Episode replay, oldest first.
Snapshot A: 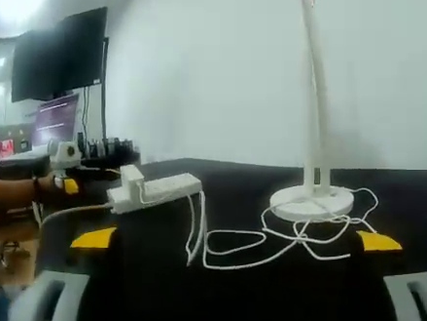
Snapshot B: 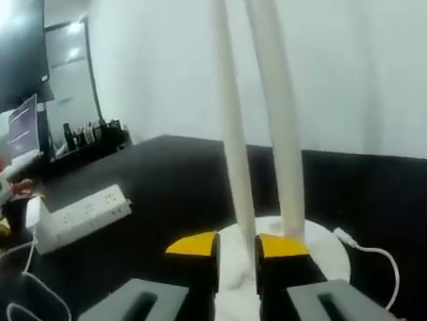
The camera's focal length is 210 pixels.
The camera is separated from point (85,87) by 2147 mm.
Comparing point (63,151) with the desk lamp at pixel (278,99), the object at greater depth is point (63,151).
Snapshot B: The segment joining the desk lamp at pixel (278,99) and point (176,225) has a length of 222 mm.
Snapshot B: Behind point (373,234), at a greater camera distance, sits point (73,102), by 1978 mm.
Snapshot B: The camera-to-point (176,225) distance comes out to 270 mm.
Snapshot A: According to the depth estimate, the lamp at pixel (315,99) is 295 mm from the camera.
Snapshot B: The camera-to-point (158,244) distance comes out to 238 mm.
